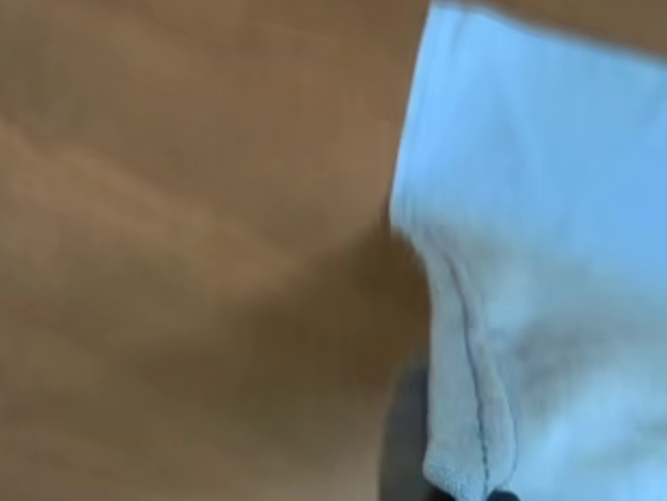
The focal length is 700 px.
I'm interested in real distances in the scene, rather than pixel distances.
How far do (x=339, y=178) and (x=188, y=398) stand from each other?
174mm

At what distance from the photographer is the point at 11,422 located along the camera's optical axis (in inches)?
18.97

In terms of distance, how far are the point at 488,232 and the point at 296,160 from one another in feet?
0.457

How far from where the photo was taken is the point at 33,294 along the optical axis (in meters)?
0.494

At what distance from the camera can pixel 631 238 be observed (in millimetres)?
458

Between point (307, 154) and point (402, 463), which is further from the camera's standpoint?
point (307, 154)

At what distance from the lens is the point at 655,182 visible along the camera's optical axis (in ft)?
1.526

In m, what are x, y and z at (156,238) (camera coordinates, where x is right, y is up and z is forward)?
(-0.113, 0.007, 0.493)

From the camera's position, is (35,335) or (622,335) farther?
(35,335)

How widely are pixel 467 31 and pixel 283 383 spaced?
0.277 meters

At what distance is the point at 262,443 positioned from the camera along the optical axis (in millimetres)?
465

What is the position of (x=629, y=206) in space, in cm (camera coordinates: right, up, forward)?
(20.6, 3.1, 46.3)

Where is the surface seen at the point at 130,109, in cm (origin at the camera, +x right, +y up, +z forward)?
(-13.2, 9.4, 50.9)

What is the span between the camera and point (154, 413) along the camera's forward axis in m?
0.475

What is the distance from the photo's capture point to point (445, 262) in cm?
46.9

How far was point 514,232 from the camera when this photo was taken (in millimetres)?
467

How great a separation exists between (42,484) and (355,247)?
0.244m

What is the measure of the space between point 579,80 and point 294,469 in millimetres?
332

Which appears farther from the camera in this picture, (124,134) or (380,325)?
(124,134)

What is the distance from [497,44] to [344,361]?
0.249m

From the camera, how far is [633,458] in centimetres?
42.8
